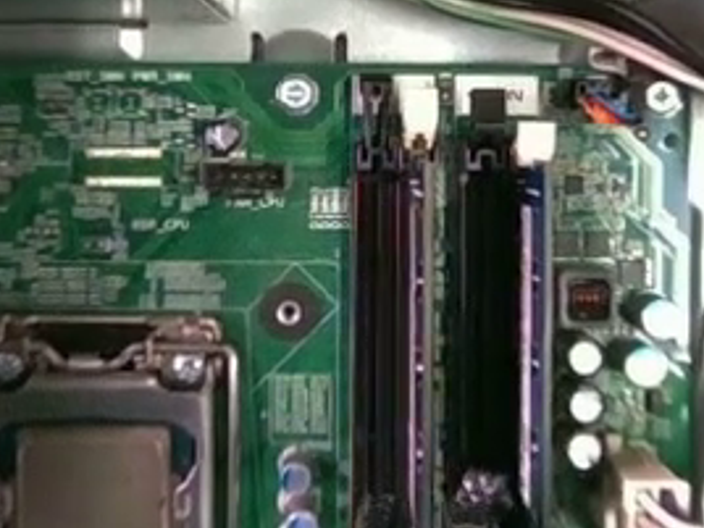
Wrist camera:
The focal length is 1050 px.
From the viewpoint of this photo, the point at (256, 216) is 21 cm away.
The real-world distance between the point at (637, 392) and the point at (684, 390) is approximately 1 cm.
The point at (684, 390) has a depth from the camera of 21 cm.
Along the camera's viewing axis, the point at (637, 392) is 21 cm out.
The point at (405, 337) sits 20 cm from the camera.
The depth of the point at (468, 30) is 21 cm.
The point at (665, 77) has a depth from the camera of 20 cm.
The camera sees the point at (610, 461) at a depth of 20 cm.
